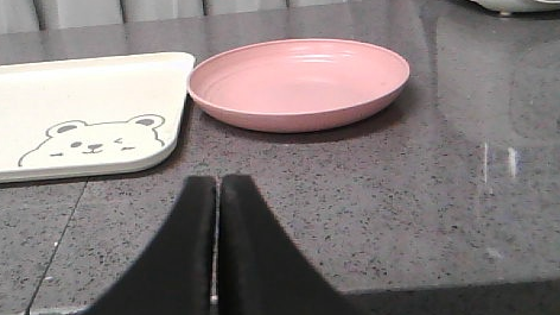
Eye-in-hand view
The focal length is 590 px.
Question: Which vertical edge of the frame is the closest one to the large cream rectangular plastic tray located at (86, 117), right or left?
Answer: Left.

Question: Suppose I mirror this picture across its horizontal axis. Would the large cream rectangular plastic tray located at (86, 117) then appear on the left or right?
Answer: Left.

